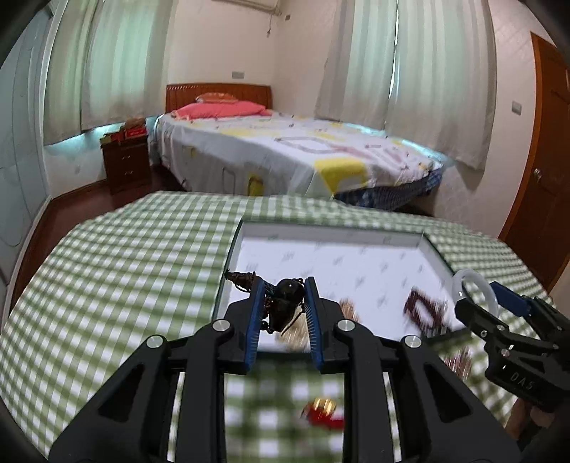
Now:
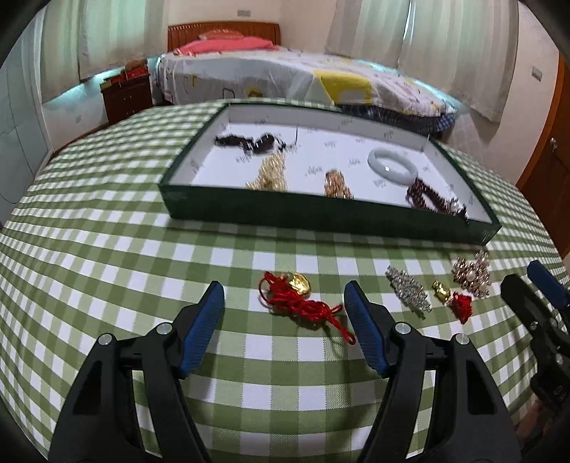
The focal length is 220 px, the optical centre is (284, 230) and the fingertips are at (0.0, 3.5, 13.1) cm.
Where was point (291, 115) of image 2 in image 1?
[301, 232]
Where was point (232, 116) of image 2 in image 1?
[245, 231]
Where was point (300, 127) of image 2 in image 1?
[309, 242]
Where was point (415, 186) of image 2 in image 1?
[411, 300]
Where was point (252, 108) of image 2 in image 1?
[264, 226]
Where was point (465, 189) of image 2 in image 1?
[453, 286]
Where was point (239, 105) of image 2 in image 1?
[252, 223]
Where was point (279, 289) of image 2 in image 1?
[315, 414]
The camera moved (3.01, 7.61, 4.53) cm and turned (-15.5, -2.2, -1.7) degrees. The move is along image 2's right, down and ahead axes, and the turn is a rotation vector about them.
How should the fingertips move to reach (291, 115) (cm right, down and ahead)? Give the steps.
In image 1: (301, 232)
Lens distortion: too large to triangulate
Depth by eye ≈ 28.3 cm
Right of the camera ≈ 1.0 cm
Down from the camera ≈ -16.4 cm
Offset = (right, down, depth) − fingertips = (1.0, -16.4, 28.3) − (0.0, 3.5, 13.1) = (1.0, -19.9, 15.2) cm
Between the fingers? no
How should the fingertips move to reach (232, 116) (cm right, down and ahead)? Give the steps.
In image 1: (245, 231)
Lens distortion: too large to triangulate
Depth by eye ≈ 28.3 cm
Right of the camera ≈ -7.7 cm
Down from the camera ≈ -16.6 cm
Offset = (right, down, depth) − fingertips = (-7.7, -16.6, 28.3) − (0.0, 3.5, 13.1) = (-7.7, -20.1, 15.2) cm
Between the fingers? no
